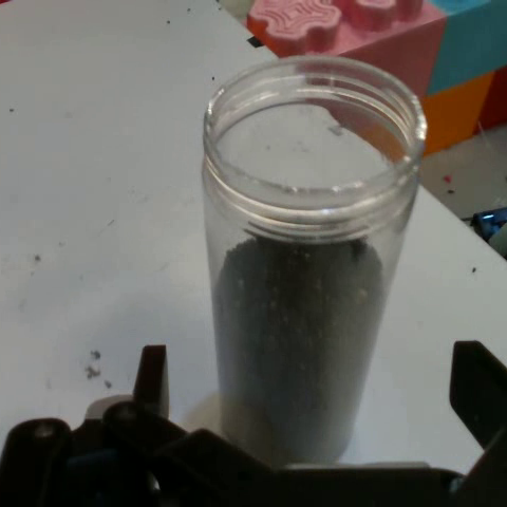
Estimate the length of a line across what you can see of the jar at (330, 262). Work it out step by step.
Real size: about 6.1 cm
Opposite edges: (209, 259), (396, 264)
Apparent size = sqrt((396 - 209)^2 + (264 - 259)^2) = 187 px
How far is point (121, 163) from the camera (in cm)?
45.6
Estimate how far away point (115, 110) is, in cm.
49.8
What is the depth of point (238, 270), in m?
0.202
